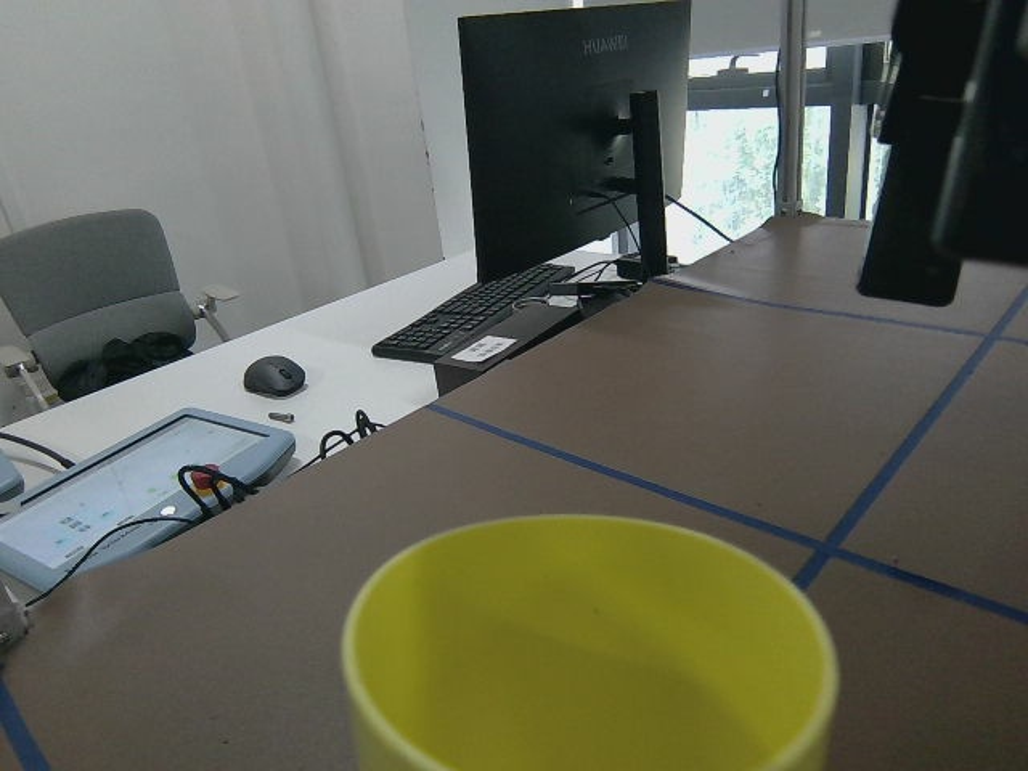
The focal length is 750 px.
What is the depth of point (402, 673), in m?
0.129
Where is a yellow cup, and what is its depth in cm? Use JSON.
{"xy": [534, 643], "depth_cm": 14.5}
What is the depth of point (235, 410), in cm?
102.6
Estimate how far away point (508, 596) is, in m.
0.144
